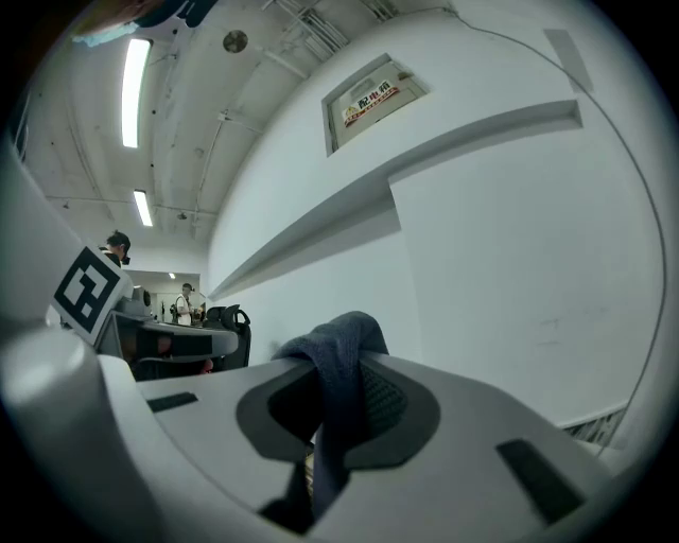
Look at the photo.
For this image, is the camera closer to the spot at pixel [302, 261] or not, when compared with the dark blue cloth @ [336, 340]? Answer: no
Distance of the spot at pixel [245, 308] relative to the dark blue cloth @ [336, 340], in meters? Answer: roughly 1.804 meters
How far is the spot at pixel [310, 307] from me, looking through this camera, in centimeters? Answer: roughly 80.8 centimeters
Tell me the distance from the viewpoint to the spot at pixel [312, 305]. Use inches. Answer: roughly 31.4 inches
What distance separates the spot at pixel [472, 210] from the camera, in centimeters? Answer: roughly 30.7 centimeters
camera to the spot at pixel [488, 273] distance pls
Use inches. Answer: roughly 11.2 inches
